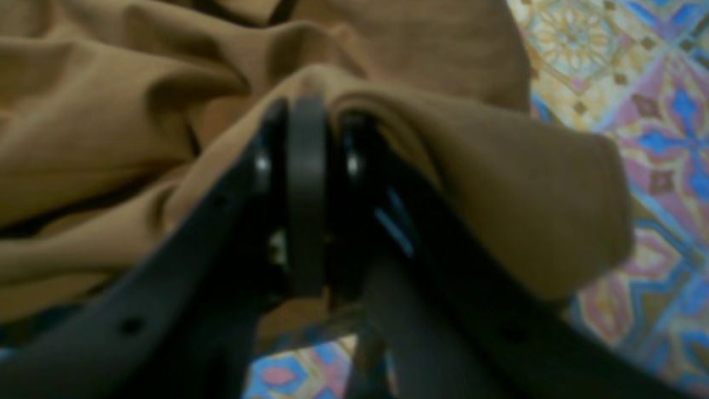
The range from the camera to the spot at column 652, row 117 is 279 mm.
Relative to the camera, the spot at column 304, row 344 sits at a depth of 231 mm.
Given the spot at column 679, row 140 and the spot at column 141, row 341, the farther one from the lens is the spot at column 679, row 140.
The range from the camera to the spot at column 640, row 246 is 260 mm.
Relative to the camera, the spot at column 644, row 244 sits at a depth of 261 mm.
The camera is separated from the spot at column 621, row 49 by 288 mm.
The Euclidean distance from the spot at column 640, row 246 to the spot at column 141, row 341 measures 271 mm.
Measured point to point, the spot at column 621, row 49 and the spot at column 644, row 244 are 118 mm apart.
